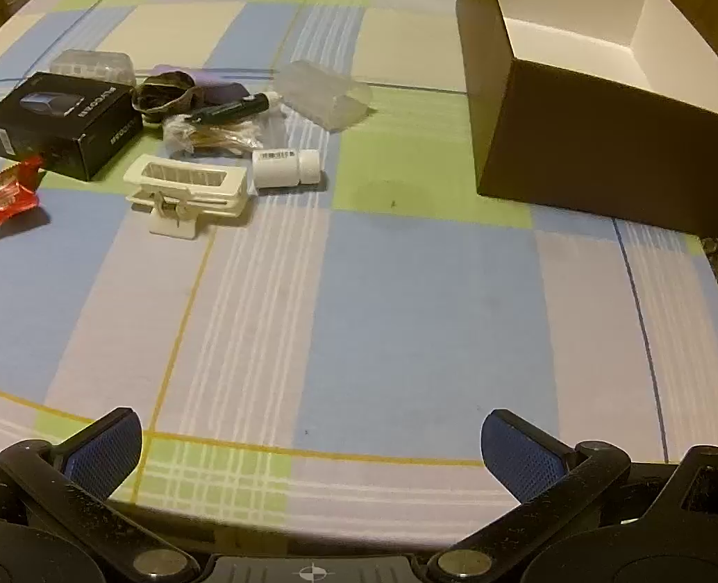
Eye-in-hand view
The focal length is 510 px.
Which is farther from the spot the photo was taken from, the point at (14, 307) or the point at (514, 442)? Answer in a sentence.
Seen from the camera, of the point at (14, 307) and the point at (514, 442) the further one is the point at (14, 307).
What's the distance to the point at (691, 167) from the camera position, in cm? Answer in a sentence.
The estimated depth of the point at (691, 167) from the camera is 32.7 cm.
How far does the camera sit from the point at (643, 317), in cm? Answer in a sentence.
Seen from the camera, the point at (643, 317) lies at a depth of 32.8 cm.
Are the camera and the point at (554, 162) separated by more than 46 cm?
No.
